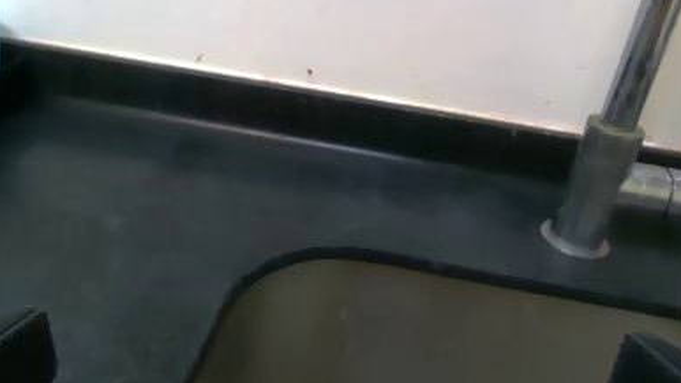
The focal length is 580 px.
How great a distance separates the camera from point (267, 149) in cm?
48.8

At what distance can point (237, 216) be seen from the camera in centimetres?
40.2

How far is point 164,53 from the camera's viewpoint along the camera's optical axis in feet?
1.650

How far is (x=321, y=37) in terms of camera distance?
1.564ft

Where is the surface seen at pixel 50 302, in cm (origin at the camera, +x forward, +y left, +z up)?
(31.5, 15.7, -6.0)

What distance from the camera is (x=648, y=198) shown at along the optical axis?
1.262 feet

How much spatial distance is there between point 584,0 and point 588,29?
2.3cm

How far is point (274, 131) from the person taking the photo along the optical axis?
0.504 m

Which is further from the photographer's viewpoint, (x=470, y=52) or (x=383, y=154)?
(x=383, y=154)

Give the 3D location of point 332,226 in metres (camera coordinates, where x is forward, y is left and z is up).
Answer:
(0.404, 0.006, -0.024)

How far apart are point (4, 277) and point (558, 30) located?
0.420m

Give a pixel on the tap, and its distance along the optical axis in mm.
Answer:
(653, 57), 353 mm

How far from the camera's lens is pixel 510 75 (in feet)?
1.542

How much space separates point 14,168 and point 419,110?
1.037ft

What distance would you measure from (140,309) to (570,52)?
0.367 m

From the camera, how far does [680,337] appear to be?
37.3 centimetres

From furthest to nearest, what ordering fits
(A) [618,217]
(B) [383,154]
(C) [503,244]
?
(B) [383,154]
(A) [618,217]
(C) [503,244]

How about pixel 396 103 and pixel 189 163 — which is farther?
pixel 396 103
